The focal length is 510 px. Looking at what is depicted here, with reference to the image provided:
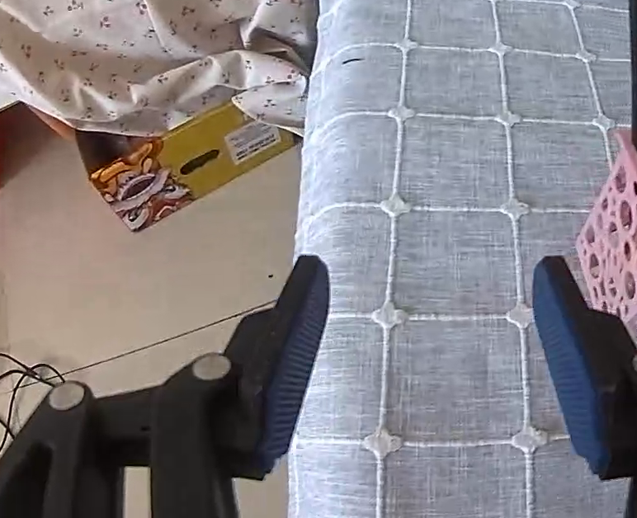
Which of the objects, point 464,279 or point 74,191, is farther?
point 74,191

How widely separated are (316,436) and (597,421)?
0.645 feet

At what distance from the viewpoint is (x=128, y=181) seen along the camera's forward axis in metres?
0.599

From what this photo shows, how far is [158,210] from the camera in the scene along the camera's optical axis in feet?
2.196

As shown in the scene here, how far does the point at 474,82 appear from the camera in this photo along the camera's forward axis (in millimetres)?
332

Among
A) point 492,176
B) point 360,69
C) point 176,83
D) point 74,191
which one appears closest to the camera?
point 492,176

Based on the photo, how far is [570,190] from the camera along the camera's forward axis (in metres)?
0.289

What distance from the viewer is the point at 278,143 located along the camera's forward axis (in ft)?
2.235

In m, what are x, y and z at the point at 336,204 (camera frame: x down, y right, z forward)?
(-0.033, 0.011, 0.309)

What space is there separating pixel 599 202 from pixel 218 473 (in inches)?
9.12

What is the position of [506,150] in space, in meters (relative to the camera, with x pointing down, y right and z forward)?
(-0.069, 0.121, 0.307)

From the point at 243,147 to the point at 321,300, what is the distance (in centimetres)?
57.2

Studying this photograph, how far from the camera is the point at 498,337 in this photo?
0.845 feet

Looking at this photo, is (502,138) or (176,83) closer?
(502,138)

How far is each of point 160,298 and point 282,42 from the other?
35.8 centimetres

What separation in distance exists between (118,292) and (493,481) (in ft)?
1.824

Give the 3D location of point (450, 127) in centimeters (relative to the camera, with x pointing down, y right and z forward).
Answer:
(-8.6, 8.7, 31.8)

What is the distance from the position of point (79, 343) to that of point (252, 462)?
63.8 cm

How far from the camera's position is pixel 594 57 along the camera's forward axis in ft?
1.086

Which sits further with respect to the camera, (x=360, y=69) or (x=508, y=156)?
(x=360, y=69)

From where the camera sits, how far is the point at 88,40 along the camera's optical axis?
47.9 cm

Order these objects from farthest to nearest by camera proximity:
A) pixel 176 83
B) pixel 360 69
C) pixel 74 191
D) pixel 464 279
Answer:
1. pixel 74 191
2. pixel 176 83
3. pixel 360 69
4. pixel 464 279

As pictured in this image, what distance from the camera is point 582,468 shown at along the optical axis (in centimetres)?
21.9
